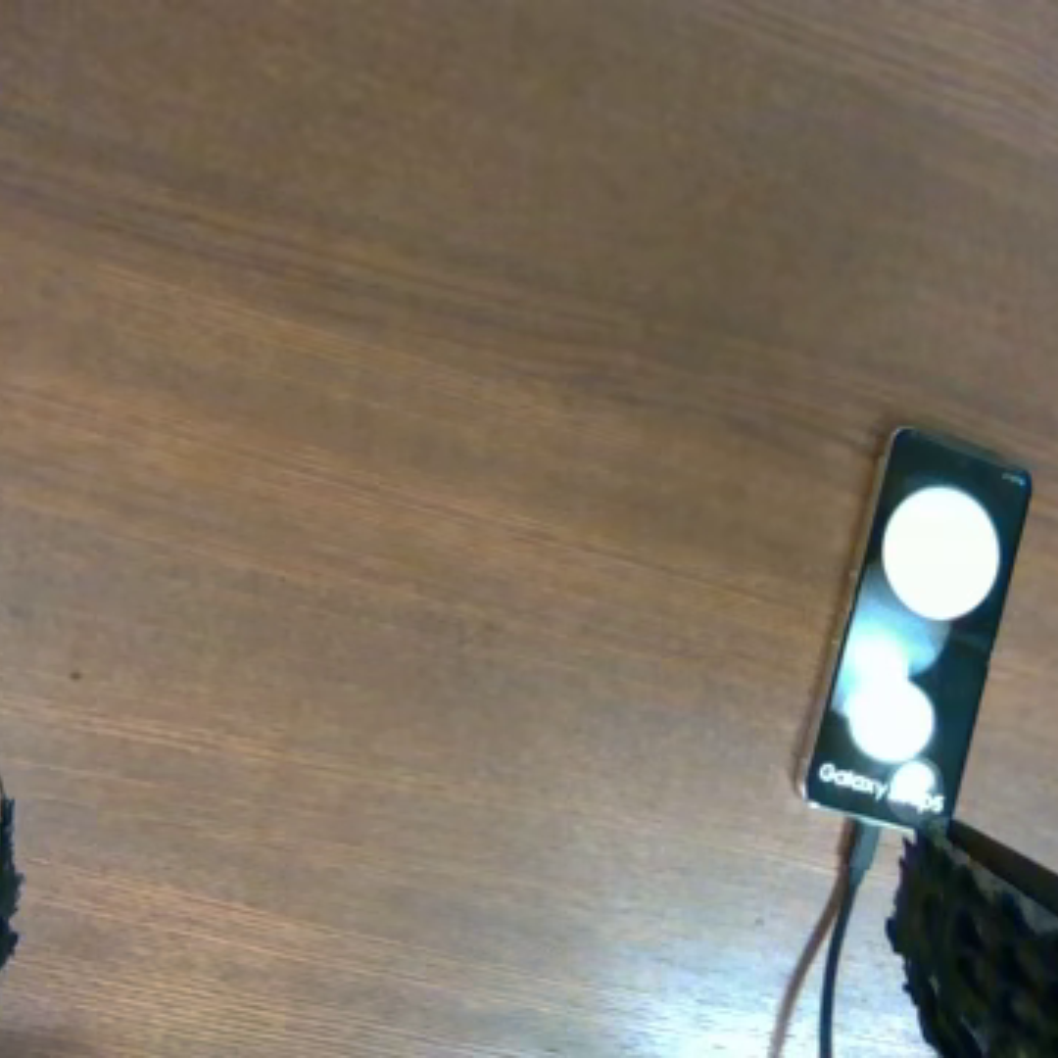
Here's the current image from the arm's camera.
[request] The length of the phone is what? Answer in a sentence.
[reply] The actual length of the phone is close to 0.164 meters.
[request] Find the distance between the phone and the camera. Answer in a sentence.
[reply] From the look of it, the phone is 0.397 meters from the camera.
